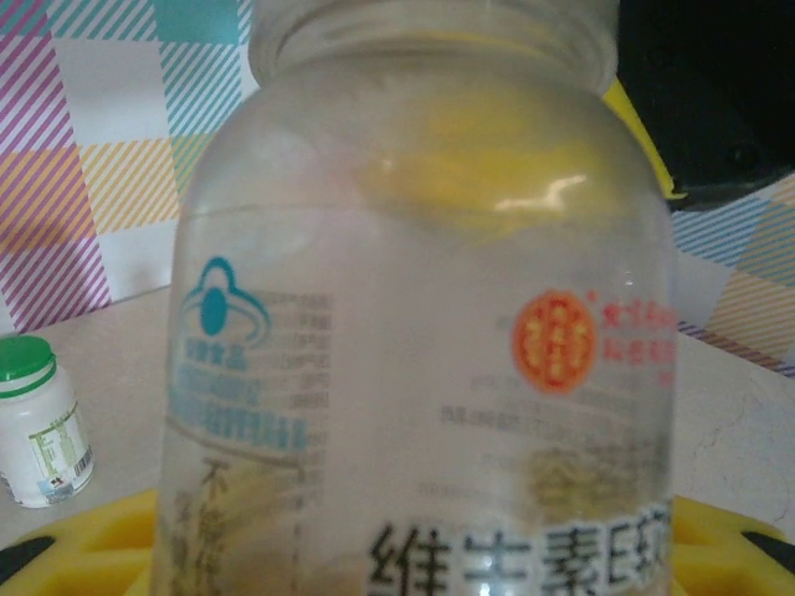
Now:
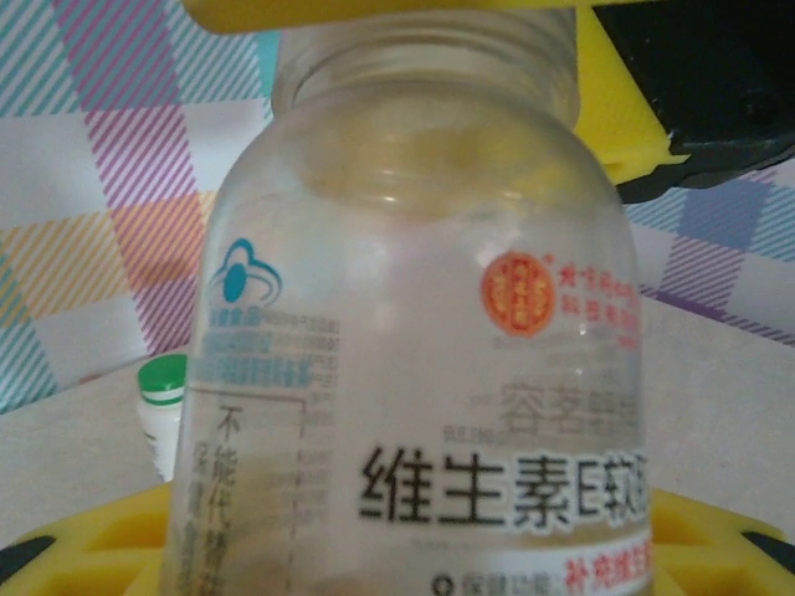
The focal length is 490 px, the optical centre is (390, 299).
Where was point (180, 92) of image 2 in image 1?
[49, 22]
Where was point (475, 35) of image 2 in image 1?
out of view
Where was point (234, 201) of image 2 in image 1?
moved
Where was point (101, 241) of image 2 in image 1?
out of view
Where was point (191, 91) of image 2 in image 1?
[64, 23]
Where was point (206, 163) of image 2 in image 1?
[88, 112]
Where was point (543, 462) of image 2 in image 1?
moved
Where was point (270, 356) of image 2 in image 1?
moved
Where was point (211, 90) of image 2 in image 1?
[92, 24]
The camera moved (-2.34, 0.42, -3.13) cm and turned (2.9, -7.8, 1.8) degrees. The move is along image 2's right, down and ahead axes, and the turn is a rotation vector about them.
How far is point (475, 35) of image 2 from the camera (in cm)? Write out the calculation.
In image 1: out of view, so can't triangulate
Depth ≈ 6.2 cm
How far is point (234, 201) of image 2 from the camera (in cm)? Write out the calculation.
In image 1: it moved, so can't triangulate
Depth ≈ 6.2 cm
